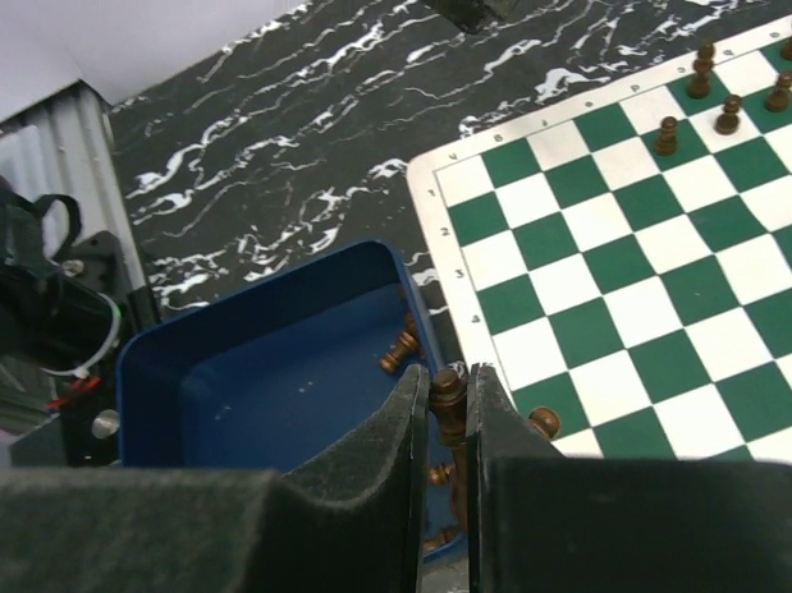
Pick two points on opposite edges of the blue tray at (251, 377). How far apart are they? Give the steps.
Physical size ≈ 18.9 cm
Opposite edges: (119, 443), (426, 310)
Size in pixels = √((426 − 119)² + (443 − 310)²) = 335 px
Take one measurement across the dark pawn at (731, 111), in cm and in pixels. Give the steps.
Physical size ≈ 2.7 cm
Opposite edges: (722, 134), (739, 96)
Size in pixels = √((739 − 722)² + (134 − 96)²) = 42 px
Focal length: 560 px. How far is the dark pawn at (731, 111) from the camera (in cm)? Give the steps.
Depth = focal length × physical size / size in pixels = 560 × 2.7 / 42 = 36.0 cm
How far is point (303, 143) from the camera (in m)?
0.464
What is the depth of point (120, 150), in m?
0.509
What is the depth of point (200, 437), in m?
0.362
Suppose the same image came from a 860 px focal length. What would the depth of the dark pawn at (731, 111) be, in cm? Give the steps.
Depth = focal length × physical size / size in pixels = 860 × 2.7 / 42 = 55.3 cm
